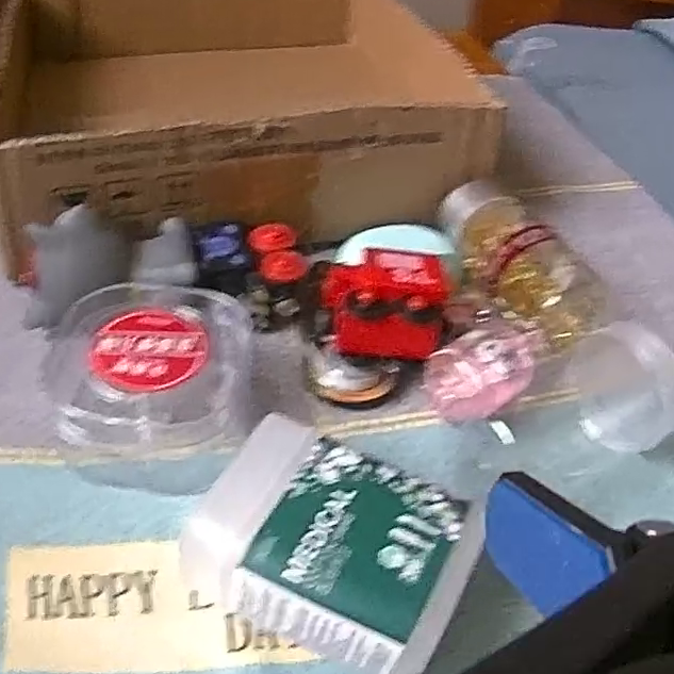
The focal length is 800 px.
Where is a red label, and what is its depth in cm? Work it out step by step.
Pixel: (149, 370)
Endpoints: (87, 354), (211, 347)
Size in the image = √((211 - 87)² + (354 - 347)²) = 124 px
True size ≈ 4.6 cm
Depth = focal length × true size / size in the image = 800 × 4.6 / 124 = 29.7 cm
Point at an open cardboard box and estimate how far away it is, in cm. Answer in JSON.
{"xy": [240, 151], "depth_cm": 35.5}
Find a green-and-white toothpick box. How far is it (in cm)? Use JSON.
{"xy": [346, 561], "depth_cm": 22.1}
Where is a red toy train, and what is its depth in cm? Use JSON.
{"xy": [383, 300], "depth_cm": 31.2}
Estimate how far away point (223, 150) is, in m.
0.353
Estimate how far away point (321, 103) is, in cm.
50.7
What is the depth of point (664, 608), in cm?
7.4
